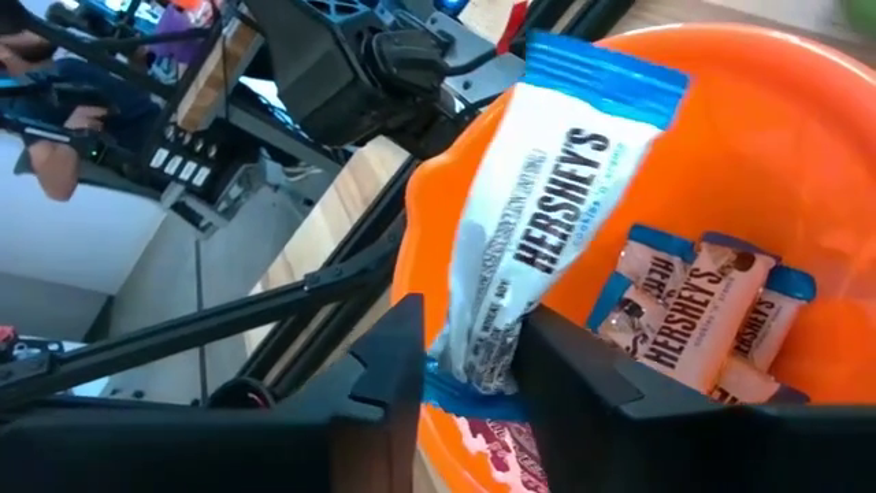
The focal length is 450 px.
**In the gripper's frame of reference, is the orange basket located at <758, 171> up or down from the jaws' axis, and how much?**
2.4 cm up

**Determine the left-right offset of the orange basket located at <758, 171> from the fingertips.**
10.9 cm to the right

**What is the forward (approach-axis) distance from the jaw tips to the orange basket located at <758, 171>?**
6.7 cm

